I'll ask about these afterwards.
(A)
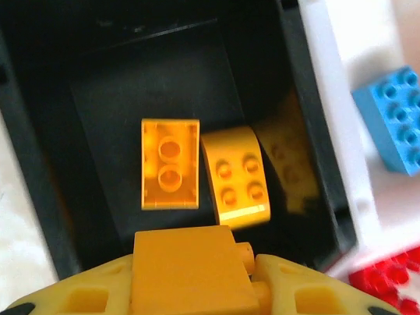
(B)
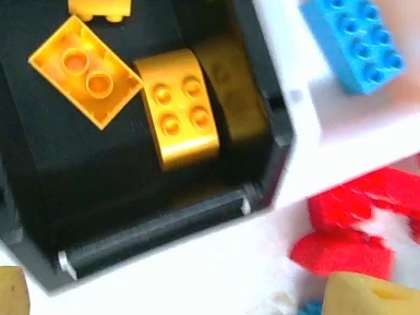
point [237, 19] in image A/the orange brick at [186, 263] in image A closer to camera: the orange brick at [186, 263] in image A
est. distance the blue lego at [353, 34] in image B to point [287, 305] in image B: 16.6 cm
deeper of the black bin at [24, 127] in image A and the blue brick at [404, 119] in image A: the blue brick
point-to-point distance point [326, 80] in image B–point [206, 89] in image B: 8.2 cm
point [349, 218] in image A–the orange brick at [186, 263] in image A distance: 8.6 cm
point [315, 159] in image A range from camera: 12.8 cm
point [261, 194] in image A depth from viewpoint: 18.1 cm
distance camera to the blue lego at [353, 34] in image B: 24.6 cm
